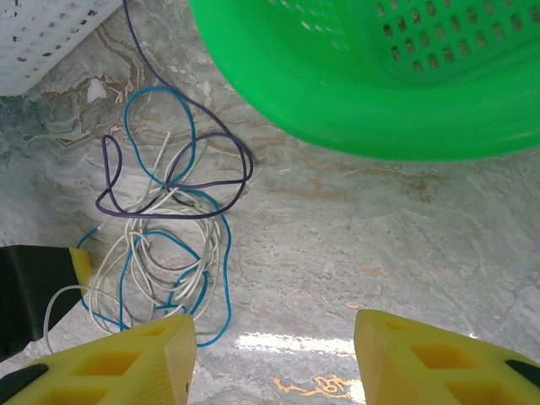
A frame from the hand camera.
Hand cam up/down from the tool axis for the green plastic basket seen at (383, 79)	up
lateral correction for the green plastic basket seen at (383, 79)	right
Image up/down needed from the gripper axis for the white basket seen at (40, 29)	up
fingertip-to-white basket seen at (40, 29) lateral offset (mm; positive means right)	-151
